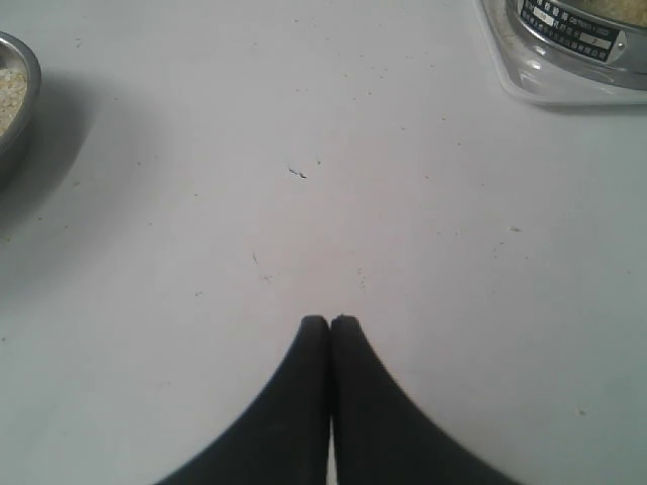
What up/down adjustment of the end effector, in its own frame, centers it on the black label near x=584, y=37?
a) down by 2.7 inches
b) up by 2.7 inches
b) up by 2.7 inches

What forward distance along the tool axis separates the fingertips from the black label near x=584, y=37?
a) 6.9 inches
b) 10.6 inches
b) 10.6 inches

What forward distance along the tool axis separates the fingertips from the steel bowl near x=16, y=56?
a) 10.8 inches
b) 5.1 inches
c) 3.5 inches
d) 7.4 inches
a) 10.8 inches

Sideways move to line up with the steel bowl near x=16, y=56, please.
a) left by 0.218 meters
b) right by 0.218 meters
a) left by 0.218 meters

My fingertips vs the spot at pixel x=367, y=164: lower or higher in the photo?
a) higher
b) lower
b) lower

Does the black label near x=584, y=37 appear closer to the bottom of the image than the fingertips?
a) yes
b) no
b) no

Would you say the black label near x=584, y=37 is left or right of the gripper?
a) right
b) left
a) right

